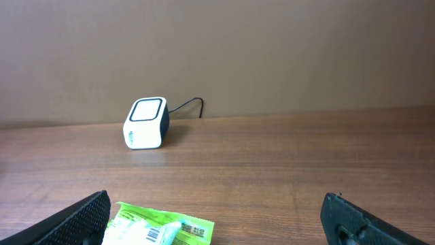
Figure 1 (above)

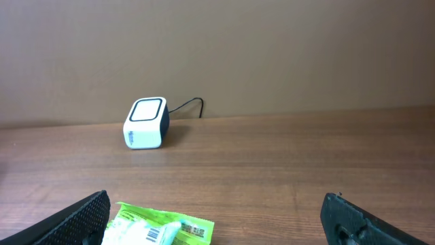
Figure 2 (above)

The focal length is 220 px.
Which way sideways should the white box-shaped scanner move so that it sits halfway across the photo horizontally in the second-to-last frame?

Right

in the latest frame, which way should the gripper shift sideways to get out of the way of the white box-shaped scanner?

Right

